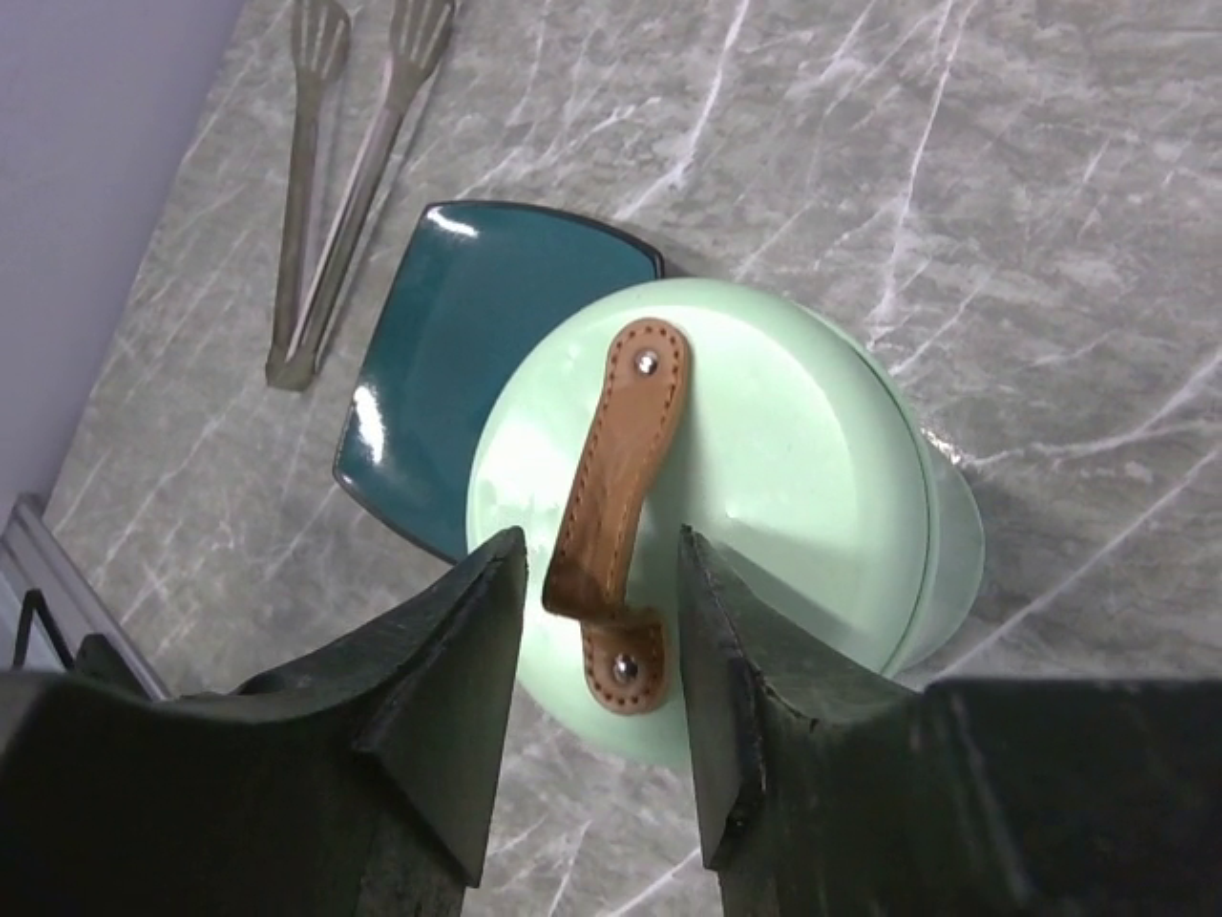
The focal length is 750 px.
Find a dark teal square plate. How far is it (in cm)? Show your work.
Pixel: (493, 272)
Opposite edges: (359, 503), (565, 212)
Size in the image = √((565 - 359)² + (503 - 212)²) = 357 px
Actual size ≈ 19.5 cm
Depth = focal length · actual size / size in the image = 750 · 19.5 / 357 = 41.0 cm
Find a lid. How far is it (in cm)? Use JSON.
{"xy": [795, 457], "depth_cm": 14.4}
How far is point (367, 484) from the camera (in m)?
0.418
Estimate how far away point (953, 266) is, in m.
0.298
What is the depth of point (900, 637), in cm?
14.5
